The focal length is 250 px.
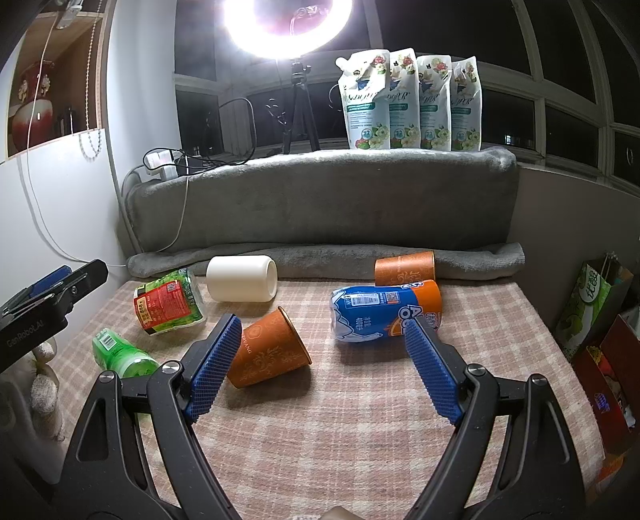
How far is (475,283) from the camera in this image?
349 mm

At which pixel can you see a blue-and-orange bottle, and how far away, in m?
[384, 312], 0.254 m

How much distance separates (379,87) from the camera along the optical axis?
390 mm

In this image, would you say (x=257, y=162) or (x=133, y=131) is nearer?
(x=257, y=162)

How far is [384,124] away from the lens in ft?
1.398

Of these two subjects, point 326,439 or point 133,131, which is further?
point 133,131

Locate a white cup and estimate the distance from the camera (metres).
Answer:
(242, 278), 0.344 metres

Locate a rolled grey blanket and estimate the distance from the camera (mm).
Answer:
(320,200), 405 mm

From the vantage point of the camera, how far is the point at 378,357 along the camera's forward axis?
26.1 centimetres

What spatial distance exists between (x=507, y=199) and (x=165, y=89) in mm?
989

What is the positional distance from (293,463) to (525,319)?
34.1cm

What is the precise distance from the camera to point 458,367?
0.072m

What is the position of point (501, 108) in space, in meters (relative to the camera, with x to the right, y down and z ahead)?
(0.898, -0.724, 0.826)

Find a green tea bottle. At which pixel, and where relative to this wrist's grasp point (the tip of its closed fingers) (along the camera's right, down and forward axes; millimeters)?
(122, 352), offset (-224, 75, 63)

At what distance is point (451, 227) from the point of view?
38.3 cm

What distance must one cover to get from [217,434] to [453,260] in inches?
15.47

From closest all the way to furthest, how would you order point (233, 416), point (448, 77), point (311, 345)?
1. point (233, 416)
2. point (311, 345)
3. point (448, 77)

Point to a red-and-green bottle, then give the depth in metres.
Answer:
(170, 306), 0.284 metres

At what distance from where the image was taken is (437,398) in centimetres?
7.1

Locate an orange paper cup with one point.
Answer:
(270, 348)

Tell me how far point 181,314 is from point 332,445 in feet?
0.822

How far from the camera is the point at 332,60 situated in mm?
875

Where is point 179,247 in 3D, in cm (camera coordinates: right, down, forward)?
(-32.7, -1.4, 50.2)
